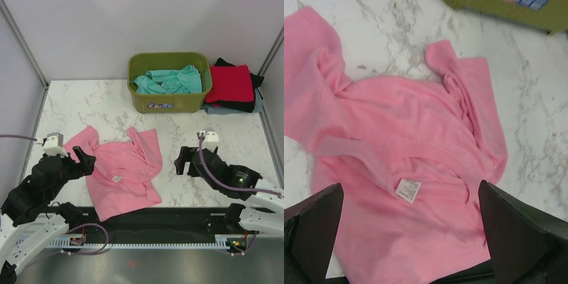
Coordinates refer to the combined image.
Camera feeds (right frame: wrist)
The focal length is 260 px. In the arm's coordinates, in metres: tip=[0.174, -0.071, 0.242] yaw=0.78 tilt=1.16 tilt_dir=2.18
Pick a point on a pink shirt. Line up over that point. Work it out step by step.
Pink shirt: pixel (408, 195)
Spot straight below the gripper: (350, 208)
Offset right in the picture ≈ 0.083 m
Offset up in the picture ≈ 0.021 m
Picture right, in the arm's axes = (cos(yaw), sin(yaw)) = (cos(0.78), sin(0.78)) = (0.711, 0.703)
Picture up, in the arm's axes = (-sin(yaw), cos(yaw)) = (-0.703, 0.711)
Move = offset right * picture right + offset up * picture up = 0.083 * (0.711, 0.703) + 0.021 * (-0.703, 0.711) = (0.044, 0.073) m
Goal = tip + move = (0.174, -0.071) + (0.044, 0.073) = (0.218, 0.002) m
Length of the move = sqrt(0.044^2 + 0.073^2) = 0.085 m
Lined up already (within 0.02 m)? 0.085 >= 0.02, so no
